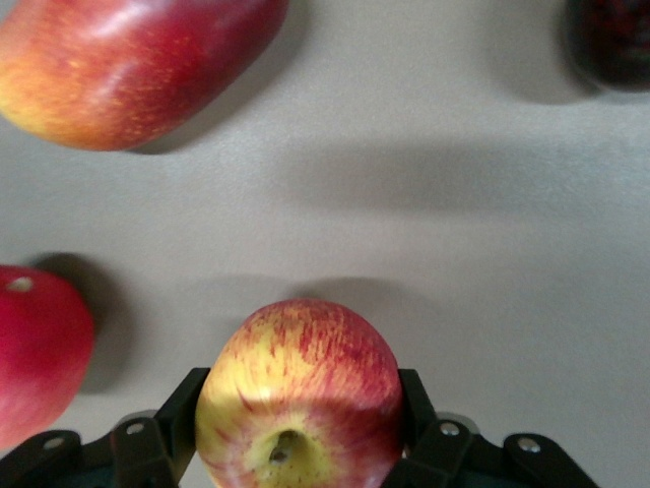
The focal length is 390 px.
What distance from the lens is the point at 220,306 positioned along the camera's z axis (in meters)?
0.197

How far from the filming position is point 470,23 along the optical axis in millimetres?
165

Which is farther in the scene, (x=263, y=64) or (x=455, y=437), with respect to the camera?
(x=263, y=64)

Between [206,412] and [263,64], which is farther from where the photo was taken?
[263,64]

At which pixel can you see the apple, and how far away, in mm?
[301,391], 113 mm

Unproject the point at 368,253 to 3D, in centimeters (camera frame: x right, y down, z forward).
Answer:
(1.9, 0.3, 18.8)

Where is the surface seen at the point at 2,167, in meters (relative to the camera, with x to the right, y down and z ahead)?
(-0.158, -0.039, 0.190)

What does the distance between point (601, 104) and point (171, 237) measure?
20.4 cm

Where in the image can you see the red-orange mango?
[130, 63]

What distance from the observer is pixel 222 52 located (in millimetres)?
135

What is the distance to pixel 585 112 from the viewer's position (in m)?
0.169

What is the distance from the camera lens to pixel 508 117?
0.563ft

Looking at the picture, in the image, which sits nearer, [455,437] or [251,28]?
[455,437]

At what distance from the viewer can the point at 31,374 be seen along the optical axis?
0.489ft

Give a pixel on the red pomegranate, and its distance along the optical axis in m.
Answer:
(39,351), 0.151 m

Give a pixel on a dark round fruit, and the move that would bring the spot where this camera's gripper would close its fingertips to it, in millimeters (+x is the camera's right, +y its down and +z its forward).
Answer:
[611,41], offset (106, -132, -33)

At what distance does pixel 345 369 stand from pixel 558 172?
0.436ft

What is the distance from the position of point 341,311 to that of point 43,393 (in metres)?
0.124

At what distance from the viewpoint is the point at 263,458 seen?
0.386 ft

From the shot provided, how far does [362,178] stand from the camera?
181mm

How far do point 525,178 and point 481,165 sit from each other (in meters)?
0.021
